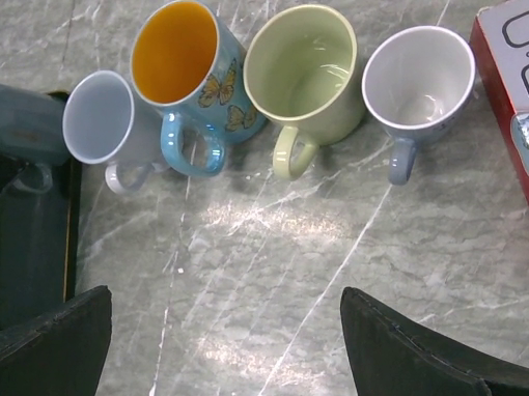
1. Suppose the image were accidentally flipped horizontally. Would the dark grey-blue handle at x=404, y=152 then show up to the right or left of the mug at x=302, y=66?
left
2. Answer false or true: the dark grey-blue handle is to the right of the mug.
true
